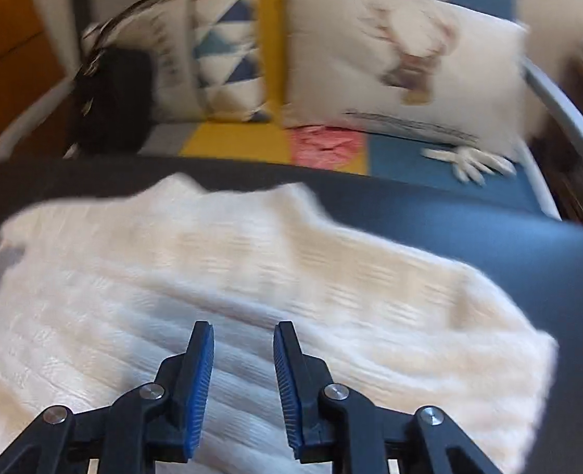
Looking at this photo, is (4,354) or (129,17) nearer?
(4,354)

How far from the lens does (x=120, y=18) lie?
0.566 m

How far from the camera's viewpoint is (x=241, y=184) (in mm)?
272

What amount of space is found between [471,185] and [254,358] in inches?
21.05

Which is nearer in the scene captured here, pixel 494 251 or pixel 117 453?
pixel 117 453

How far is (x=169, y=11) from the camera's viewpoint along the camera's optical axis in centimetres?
52.2

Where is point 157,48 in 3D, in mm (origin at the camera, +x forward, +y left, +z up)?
(568, 275, 414)

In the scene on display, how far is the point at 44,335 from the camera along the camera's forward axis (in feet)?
0.526

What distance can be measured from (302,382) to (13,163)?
55.1 cm

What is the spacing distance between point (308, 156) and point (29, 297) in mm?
501

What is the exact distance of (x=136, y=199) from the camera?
246 mm

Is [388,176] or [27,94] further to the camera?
[27,94]

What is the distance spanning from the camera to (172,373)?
0.079 meters

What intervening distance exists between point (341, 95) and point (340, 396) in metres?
0.582

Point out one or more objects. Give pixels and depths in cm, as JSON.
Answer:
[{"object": "sweater", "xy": [250, 257], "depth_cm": 20.4}, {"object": "triangle-pattern pillow", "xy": [219, 51], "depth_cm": 55.9}, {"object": "white glove", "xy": [473, 160], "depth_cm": 54.5}, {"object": "deer pillow", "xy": [405, 59], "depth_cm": 48.9}, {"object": "pink cloth", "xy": [322, 144], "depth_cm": 59.5}]

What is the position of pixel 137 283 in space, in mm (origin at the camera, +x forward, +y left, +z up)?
(193, 100, -31)

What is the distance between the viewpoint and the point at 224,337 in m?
0.165

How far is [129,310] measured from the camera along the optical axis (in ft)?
0.587
